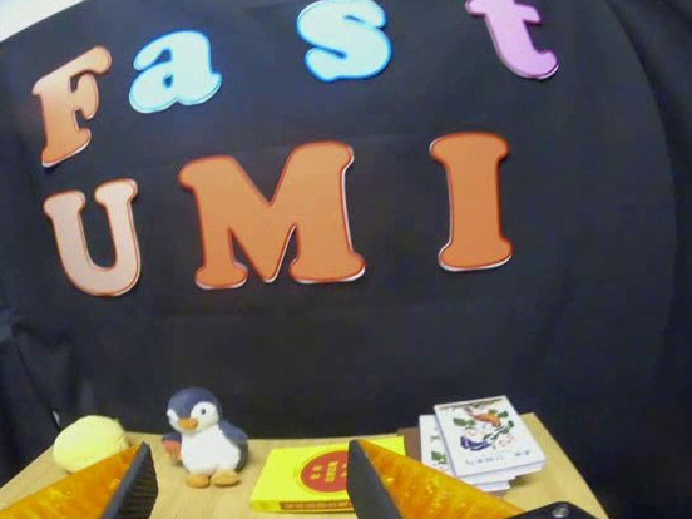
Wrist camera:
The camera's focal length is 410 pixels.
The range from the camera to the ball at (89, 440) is 0.631 meters.
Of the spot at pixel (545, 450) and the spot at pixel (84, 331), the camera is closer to the spot at pixel (545, 450).
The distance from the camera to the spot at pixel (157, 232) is 0.901 meters.
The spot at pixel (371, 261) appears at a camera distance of 0.856 meters.
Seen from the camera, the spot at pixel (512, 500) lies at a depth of 0.544 meters.
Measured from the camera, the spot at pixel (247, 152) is 0.850 meters away.
